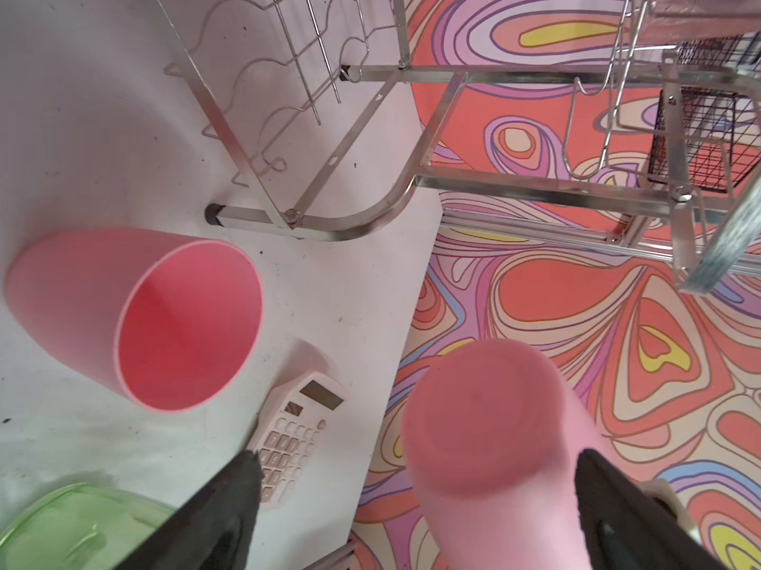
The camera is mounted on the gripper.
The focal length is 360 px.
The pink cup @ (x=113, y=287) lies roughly 141 mm from the fingertips.
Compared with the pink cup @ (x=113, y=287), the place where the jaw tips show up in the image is lower.
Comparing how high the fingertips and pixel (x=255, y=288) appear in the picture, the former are lower.
